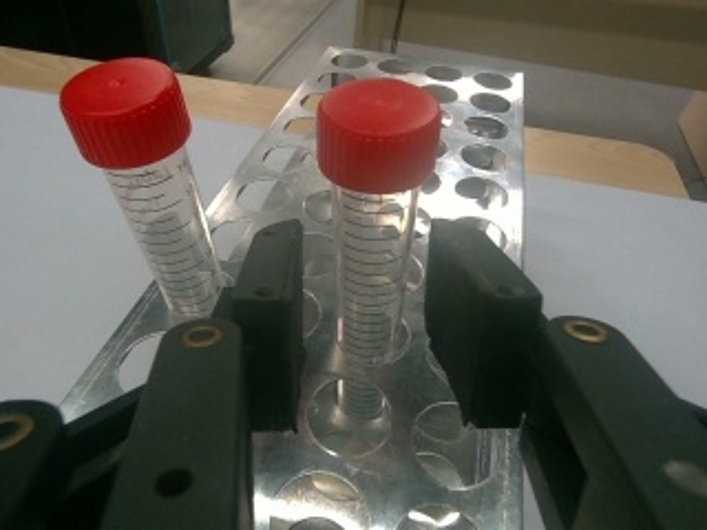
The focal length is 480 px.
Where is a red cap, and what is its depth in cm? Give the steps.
Pixel: (122, 102)
Edges: (71, 131), (180, 95)
Span in pixels = √((180 - 71)² + (131 - 95)²) = 115 px
True span ≈ 2.0 cm
Distance = focal length × true span / span in pixels = 480 × 2.0 / 115 = 8.3 cm
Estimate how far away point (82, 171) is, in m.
0.290
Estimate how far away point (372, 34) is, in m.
1.381
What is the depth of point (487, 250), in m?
0.089
